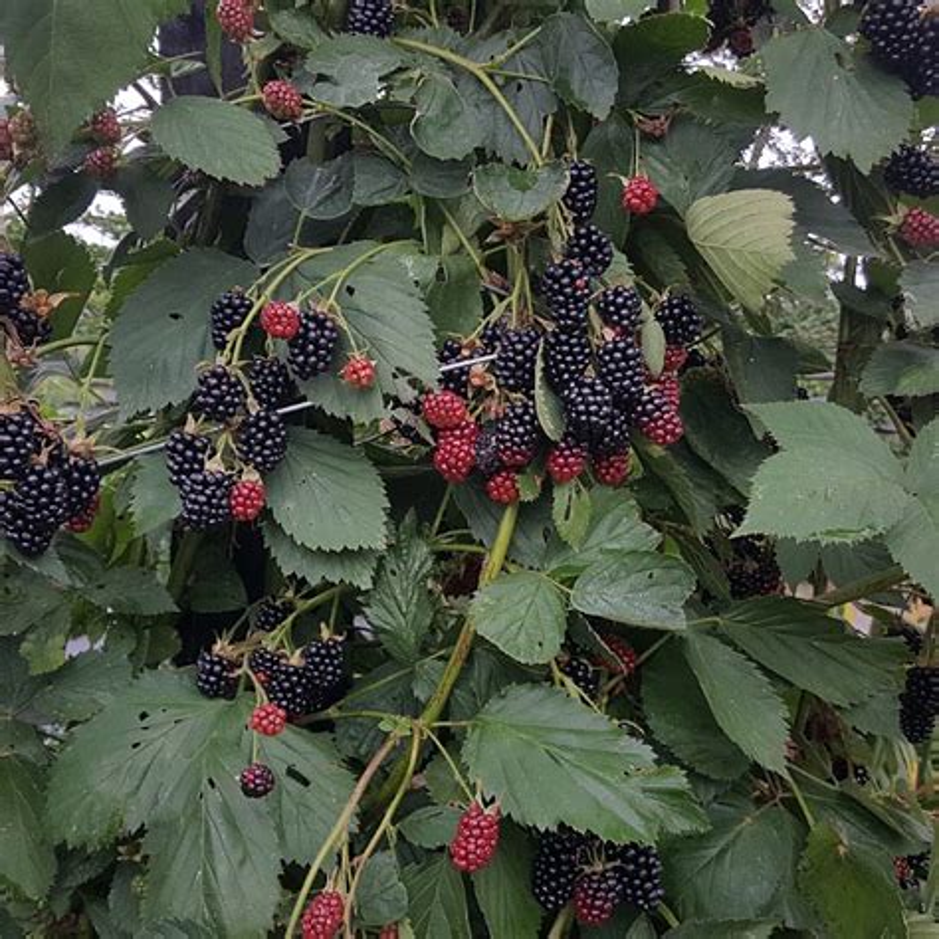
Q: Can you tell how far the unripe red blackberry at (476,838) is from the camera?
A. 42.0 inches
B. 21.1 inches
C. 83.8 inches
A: B.
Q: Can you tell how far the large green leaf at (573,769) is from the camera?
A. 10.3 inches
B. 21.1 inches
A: B.
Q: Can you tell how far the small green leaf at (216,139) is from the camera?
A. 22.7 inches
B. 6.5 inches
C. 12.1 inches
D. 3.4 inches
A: A.
